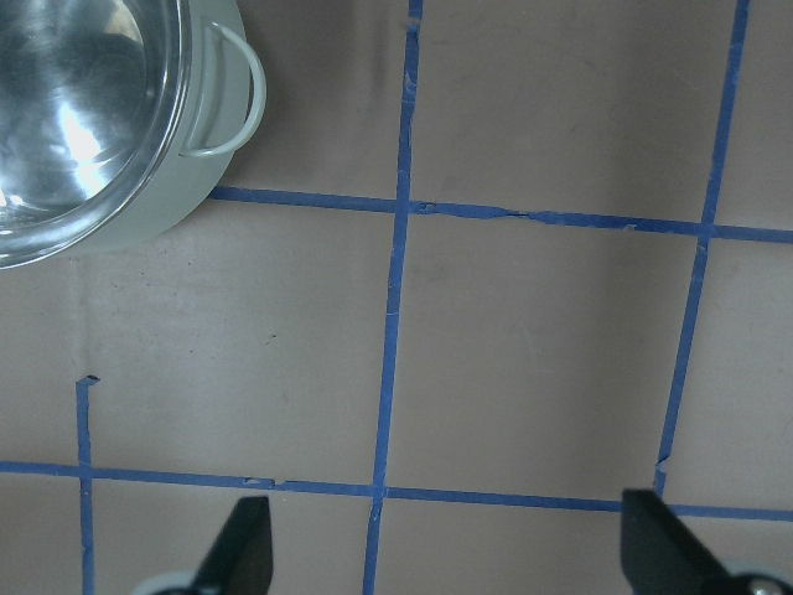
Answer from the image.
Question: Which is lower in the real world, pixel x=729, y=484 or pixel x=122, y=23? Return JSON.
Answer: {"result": "pixel x=729, y=484"}

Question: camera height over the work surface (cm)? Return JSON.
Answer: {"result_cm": 44.2}

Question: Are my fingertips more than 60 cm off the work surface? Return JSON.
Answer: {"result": false}

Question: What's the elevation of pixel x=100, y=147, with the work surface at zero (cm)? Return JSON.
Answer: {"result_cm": 4.3}

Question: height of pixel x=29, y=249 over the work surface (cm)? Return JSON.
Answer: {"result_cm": 12.7}

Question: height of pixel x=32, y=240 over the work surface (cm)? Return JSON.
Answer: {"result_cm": 12.6}

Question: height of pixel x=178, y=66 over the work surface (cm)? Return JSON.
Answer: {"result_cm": 13.1}

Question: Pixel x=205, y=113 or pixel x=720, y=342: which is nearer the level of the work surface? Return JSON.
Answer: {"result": "pixel x=720, y=342"}

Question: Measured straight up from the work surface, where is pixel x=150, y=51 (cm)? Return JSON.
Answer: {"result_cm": 4.7}

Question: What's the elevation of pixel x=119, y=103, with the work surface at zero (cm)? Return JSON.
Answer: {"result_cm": 4.3}

